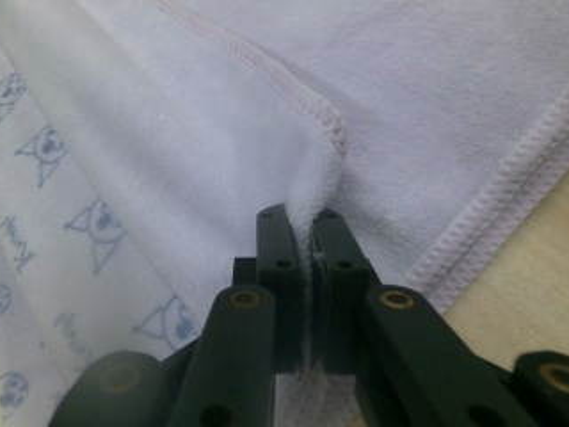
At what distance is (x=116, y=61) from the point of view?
0.556 feet

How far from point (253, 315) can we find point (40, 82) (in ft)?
0.59

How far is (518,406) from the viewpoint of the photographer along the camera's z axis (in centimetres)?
4.8

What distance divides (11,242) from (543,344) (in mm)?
199

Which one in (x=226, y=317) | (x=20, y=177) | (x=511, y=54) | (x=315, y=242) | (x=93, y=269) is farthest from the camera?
(x=20, y=177)

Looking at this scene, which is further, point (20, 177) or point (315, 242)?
point (20, 177)

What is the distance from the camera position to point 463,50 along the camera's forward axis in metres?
0.13

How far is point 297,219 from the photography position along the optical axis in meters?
0.10

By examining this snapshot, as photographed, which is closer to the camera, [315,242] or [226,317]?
[226,317]

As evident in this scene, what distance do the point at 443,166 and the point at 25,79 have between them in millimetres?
196

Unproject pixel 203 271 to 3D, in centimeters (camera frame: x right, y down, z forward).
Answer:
(-2.5, 1.8, 11.6)

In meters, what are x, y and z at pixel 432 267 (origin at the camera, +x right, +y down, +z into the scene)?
(0.038, 0.014, 0.101)

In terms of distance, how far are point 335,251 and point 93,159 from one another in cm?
12.2

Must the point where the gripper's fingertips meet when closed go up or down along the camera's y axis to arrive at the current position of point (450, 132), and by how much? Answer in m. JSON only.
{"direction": "up", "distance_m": 0.031}

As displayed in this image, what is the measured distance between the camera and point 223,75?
0.15 metres

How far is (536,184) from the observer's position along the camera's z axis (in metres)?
0.10

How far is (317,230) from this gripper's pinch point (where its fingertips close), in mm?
20

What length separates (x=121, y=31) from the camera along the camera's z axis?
184mm

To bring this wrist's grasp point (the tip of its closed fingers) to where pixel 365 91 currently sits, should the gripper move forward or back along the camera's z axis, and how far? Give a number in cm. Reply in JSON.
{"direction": "forward", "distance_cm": 2.6}

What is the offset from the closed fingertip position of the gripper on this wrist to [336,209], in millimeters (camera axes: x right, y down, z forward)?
(14, -8, 9)

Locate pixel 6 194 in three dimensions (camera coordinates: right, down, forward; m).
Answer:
(-0.126, -0.008, 0.167)

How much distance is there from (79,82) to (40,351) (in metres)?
0.12

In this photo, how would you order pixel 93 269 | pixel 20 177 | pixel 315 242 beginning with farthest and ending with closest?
1. pixel 20 177
2. pixel 93 269
3. pixel 315 242

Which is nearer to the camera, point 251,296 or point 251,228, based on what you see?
point 251,296

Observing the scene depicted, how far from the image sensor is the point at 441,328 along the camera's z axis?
0.206 ft

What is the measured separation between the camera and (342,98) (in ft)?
0.47
